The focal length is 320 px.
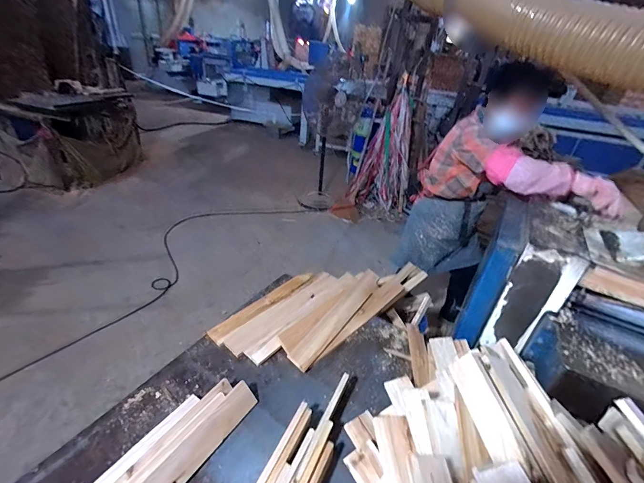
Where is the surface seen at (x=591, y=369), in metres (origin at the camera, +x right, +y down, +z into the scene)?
(0.575, 0.273, 0.682)

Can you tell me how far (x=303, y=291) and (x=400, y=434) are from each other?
61.8 cm

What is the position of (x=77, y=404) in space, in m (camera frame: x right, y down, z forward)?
(-1.099, 0.734, 1.431)

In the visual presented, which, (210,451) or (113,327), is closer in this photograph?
(210,451)

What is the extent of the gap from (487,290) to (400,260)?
0.723 meters

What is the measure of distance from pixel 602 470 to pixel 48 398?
6.373 ft

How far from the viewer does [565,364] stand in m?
0.699

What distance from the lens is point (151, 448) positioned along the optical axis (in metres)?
0.666

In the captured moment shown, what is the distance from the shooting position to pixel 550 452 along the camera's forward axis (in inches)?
21.83

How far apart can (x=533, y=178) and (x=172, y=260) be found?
2.438 m

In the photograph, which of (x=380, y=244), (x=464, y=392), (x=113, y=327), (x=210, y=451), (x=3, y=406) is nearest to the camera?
(x=464, y=392)

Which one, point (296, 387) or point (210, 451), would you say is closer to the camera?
point (210, 451)

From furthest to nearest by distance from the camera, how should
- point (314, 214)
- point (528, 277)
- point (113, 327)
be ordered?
point (314, 214)
point (113, 327)
point (528, 277)

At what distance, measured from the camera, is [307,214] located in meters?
2.894

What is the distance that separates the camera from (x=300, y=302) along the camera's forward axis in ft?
3.679

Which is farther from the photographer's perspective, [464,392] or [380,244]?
[380,244]

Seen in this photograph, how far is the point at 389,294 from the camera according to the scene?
1.172 meters

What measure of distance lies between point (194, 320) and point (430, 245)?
1.369 metres

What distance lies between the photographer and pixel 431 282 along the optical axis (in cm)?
207.6

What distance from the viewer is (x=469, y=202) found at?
4.419 ft

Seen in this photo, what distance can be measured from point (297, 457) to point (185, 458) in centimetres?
23.3

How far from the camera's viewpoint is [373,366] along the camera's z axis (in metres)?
0.942

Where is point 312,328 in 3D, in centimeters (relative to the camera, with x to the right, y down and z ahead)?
(-2.8, 27.0, 98.6)
